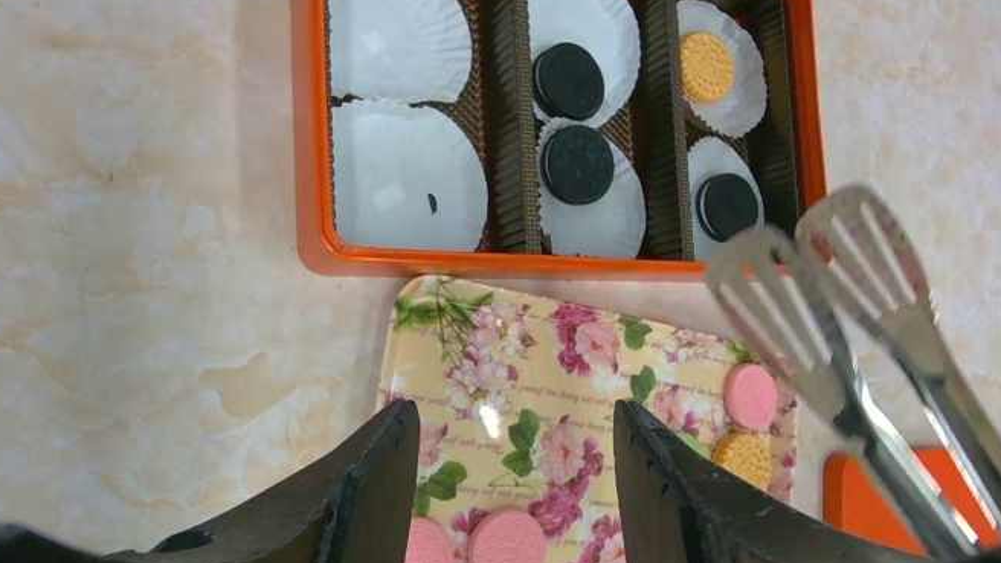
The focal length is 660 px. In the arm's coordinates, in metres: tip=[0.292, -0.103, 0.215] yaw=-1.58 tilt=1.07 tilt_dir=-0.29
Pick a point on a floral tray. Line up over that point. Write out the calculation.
Floral tray: pixel (514, 365)
Going straight down, the gripper lands at: (325, 414)
Error right in the image ≈ 0.103 m
Error up in the image ≈ 0.028 m
Image right, in the arm's axes = (cos(yaw), sin(yaw)) = (cos(-1.58), sin(-1.58)) = (-0.009, -1.000)
Image up, in the arm's axes = (-sin(yaw), cos(yaw)) = (1.000, -0.009)
Move = error right × image right + error up × image up = 0.103 × (-0.009, -1.000) + 0.028 × (1.000, -0.009) = (0.027, -0.103) m
New position = tip + move = (0.292, -0.103) + (0.027, -0.103) = (0.319, -0.206) m
Length of the move = √(0.027² + (-0.103)²) = 0.106 m
Already lined up (within 0.02 m)? 0.106 ≥ 0.02, so no
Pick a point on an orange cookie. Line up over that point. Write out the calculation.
Orange cookie: pixel (707, 64)
Going straight down, the gripper lands at: (325, 414)
Error right in the image ≈ 0.237 m
Error up in the image ≈ 0.236 m
Image right, in the arm's axes = (cos(yaw), sin(yaw)) = (cos(-1.58), sin(-1.58)) = (-0.009, -1.000)
Image up, in the arm's axes = (-sin(yaw), cos(yaw)) = (1.000, -0.009)
Move = error right × image right + error up × image up = 0.237 × (-0.009, -1.000) + 0.236 × (1.000, -0.009) = (0.234, -0.239) m
New position = tip + move = (0.292, -0.103) + (0.234, -0.239) = (0.526, -0.342) m
Length of the move = √(0.234² + (-0.239)²) = 0.334 m
Already lined up (within 0.02 m)? 0.334 ≥ 0.02, so no
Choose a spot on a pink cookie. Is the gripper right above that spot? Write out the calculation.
Pink cookie: pixel (505, 545)
Going straight down, the gripper lands at: (325, 414)
Error right in the image ≈ 0.096 m
Error up in the image ≈ -0.069 m
Image right, in the arm's axes = (cos(yaw), sin(yaw)) = (cos(-1.58), sin(-1.58)) = (-0.009, -1.000)
Image up, in the arm's axes = (-sin(yaw), cos(yaw)) = (1.000, -0.009)
Move = error right × image right + error up × image up = 0.096 × (-0.009, -1.000) + (-0.069) × (1.000, -0.009) = (-0.070, -0.095) m
New position = tip + move = (0.292, -0.103) + (-0.070, -0.095) = (0.222, -0.198) m
Length of the move = √((-0.070)² + (-0.095)²) = 0.118 m
Lined up (within 0.02 m)? 0.118 ≥ 0.02, so no
